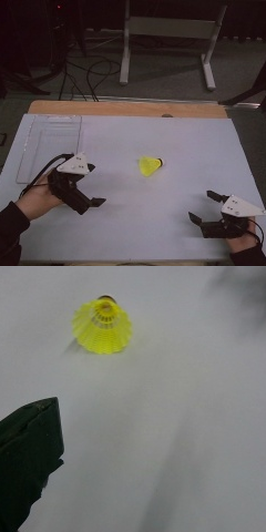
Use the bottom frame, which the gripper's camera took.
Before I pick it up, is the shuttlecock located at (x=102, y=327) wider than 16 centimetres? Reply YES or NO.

NO.

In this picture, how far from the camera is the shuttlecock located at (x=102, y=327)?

Around 27.0 centimetres.

